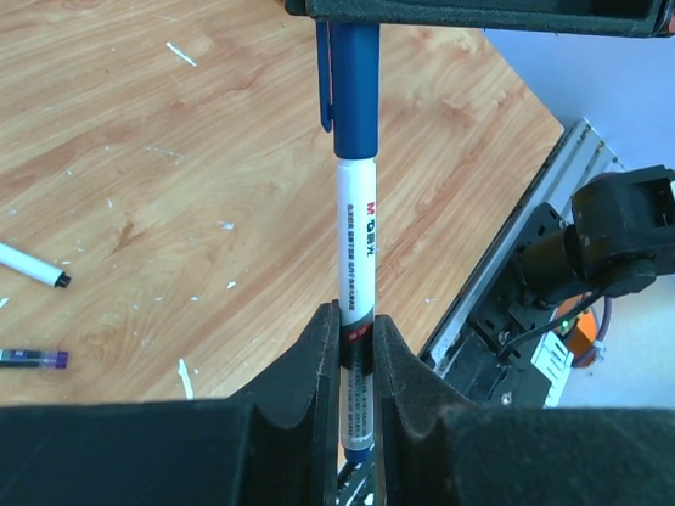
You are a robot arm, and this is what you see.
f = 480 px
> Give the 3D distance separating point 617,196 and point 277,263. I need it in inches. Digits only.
10.2
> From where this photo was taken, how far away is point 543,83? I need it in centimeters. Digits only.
64.1
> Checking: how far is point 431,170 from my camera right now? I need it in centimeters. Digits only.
45.6
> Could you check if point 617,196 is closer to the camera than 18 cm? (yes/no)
No.
